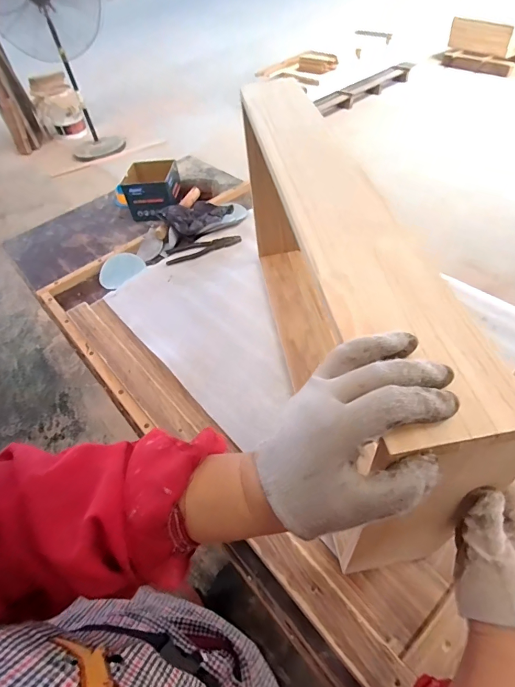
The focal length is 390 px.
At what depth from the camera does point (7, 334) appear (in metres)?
2.255

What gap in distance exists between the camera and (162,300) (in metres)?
0.887

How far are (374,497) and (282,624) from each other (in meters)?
0.397

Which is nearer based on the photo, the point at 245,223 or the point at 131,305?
the point at 131,305

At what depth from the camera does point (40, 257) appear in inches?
44.00

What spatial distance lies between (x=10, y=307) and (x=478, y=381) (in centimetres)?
259.5

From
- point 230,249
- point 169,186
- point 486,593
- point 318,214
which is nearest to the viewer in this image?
point 486,593

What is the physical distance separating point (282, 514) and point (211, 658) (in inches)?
8.26

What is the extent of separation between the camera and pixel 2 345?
2.239 meters

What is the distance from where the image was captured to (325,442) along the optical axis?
0.222 metres

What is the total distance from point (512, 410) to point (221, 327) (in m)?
0.619

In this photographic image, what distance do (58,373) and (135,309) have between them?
1.341m

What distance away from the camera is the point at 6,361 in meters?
2.042

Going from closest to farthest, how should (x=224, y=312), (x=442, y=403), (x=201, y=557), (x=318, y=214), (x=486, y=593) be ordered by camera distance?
(x=442, y=403), (x=486, y=593), (x=318, y=214), (x=224, y=312), (x=201, y=557)

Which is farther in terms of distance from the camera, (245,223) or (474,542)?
(245,223)

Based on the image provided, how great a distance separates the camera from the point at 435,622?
454 millimetres

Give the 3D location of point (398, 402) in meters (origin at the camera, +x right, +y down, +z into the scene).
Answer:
(0.077, 0.032, 0.213)

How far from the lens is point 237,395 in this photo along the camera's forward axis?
71.9cm

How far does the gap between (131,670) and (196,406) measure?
0.474 m

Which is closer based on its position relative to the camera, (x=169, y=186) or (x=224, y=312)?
(x=224, y=312)

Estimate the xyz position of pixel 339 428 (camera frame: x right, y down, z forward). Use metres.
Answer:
(0.046, 0.048, 0.219)

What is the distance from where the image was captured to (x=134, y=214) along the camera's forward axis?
3.780 feet

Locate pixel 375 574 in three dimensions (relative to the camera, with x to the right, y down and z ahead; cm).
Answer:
(15.3, 29.9, 50.4)
